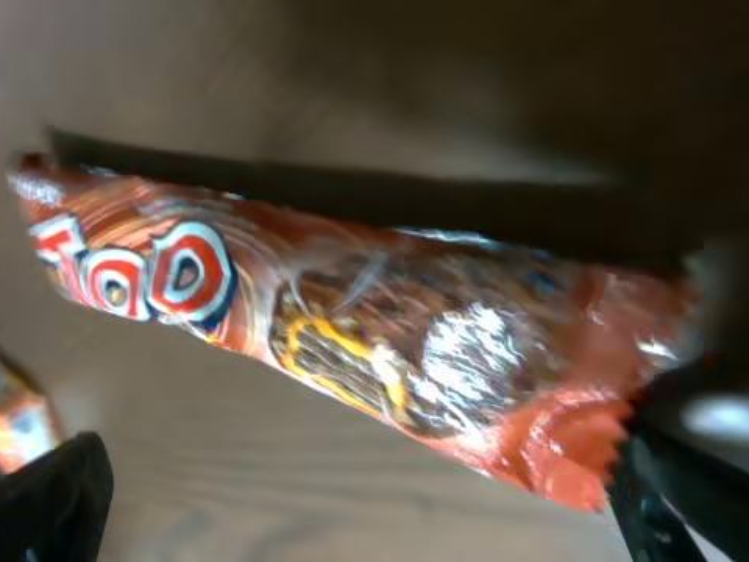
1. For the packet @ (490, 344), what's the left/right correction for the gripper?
Best guess: 0.022 m right.
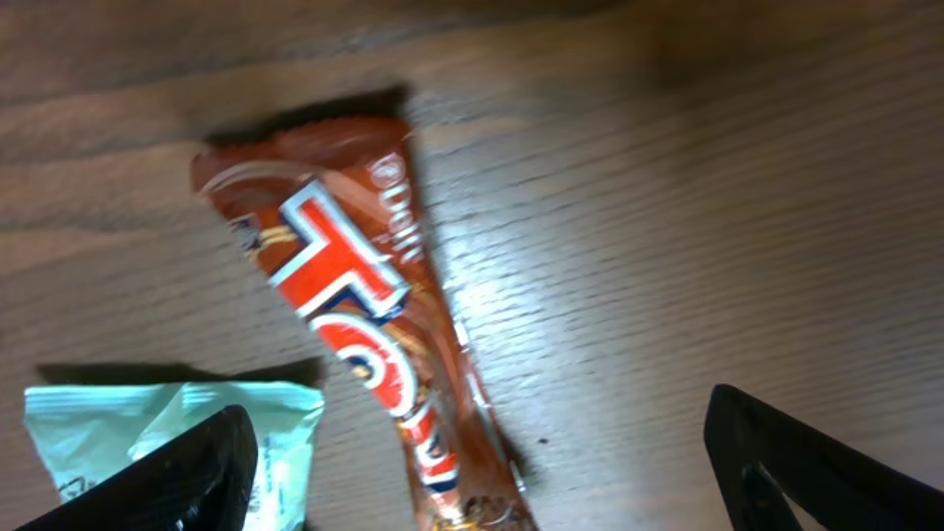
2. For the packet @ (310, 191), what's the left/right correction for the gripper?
Best guess: 0.035 m left.
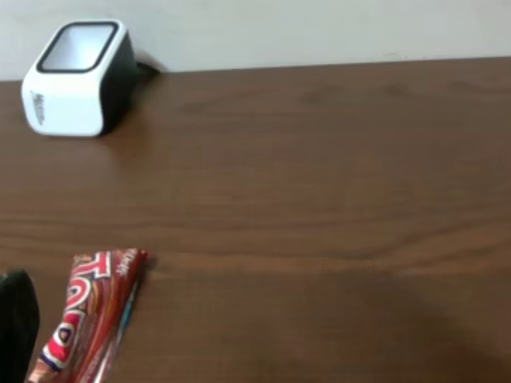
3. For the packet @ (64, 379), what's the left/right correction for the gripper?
Best guess: 0.111 m left.
